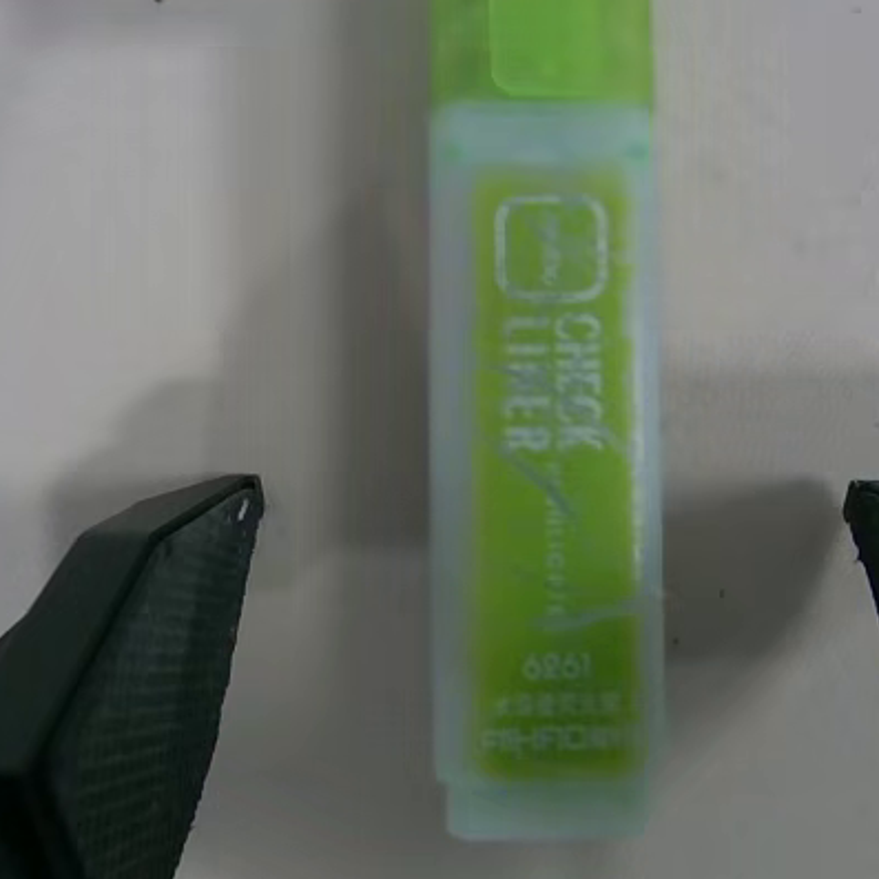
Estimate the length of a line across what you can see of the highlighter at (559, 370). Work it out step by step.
Physical span ≈ 2.1 cm
Endpoints: (431, 372), (657, 369)
Span in pixels = √((657 − 431)² + (372 − 369)²) = 226 px
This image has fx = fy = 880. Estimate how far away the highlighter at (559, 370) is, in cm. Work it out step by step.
Distance from the camera = focal length × physical span / span in pixels = 880 × 2.1 / 226 = 8.2 cm
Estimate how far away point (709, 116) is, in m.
0.105
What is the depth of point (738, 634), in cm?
10.2
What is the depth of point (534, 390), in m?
0.081
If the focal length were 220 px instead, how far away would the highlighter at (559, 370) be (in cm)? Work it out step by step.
Distance from the camera = focal length × physical span / span in pixels = 220 × 2.1 / 226 = 2.0 cm
